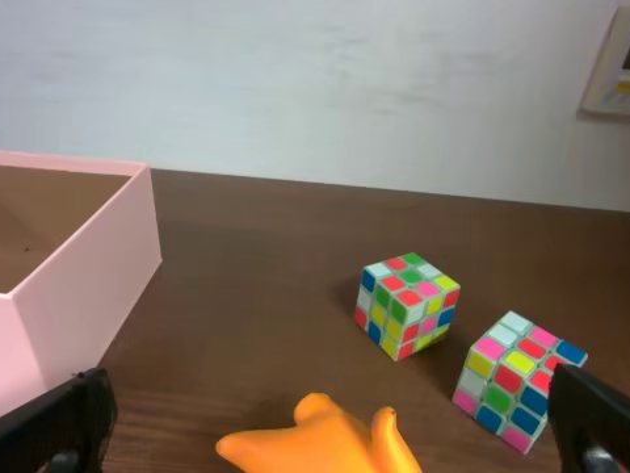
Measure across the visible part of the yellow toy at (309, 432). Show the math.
Real size: about 7.9 cm
Opposite edges: (234, 432), (399, 432)
Size in the image = 399 - 234 = 165 px
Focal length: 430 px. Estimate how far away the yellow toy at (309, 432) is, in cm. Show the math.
Depth = focal length * real size / size in the image = 430 * 7.9 / 165 = 20.6 cm
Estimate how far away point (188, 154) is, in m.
0.607
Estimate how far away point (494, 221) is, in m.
0.566
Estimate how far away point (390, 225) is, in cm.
53.2
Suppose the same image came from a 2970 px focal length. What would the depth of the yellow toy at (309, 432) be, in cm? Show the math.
Depth = focal length * real size / size in the image = 2970 * 7.9 / 165 = 142.2 cm
